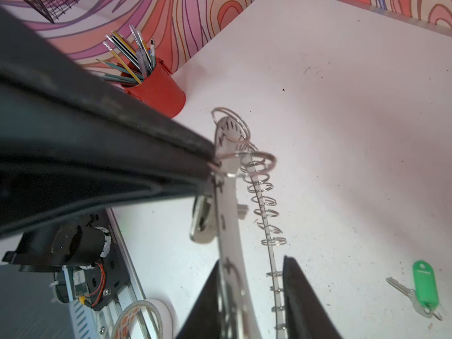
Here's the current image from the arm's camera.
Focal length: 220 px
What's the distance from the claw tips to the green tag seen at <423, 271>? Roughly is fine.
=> About 31 cm.
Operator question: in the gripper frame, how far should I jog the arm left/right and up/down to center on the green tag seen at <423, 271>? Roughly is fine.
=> 22 cm to the right / 18 cm down.
